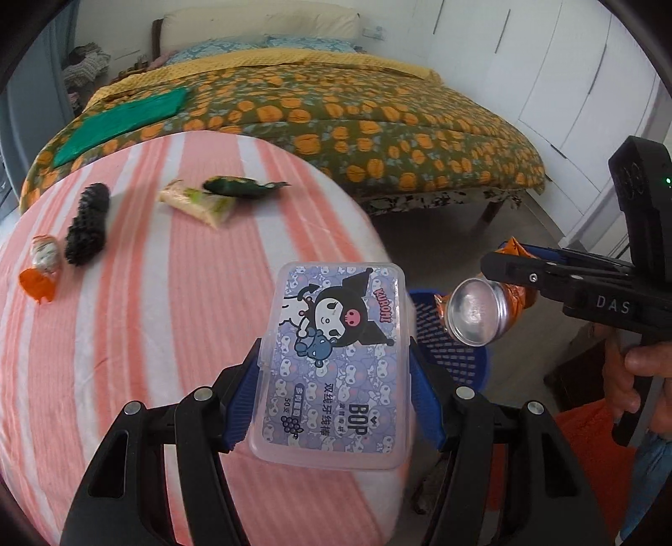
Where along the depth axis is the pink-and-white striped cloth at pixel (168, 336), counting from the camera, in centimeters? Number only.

15.5

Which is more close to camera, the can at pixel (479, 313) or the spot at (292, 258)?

can at pixel (479, 313)

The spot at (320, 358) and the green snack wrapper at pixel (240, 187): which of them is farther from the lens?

green snack wrapper at pixel (240, 187)

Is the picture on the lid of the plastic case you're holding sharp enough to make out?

Yes, it's clear enough to make out.

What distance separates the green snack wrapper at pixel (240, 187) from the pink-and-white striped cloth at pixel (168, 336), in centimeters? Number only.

14.8

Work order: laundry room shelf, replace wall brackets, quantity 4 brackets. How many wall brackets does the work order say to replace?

The work order says to replace 4 brackets.

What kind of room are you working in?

A bedroom.

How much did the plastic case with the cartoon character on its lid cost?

I can't tell its price from the photo.

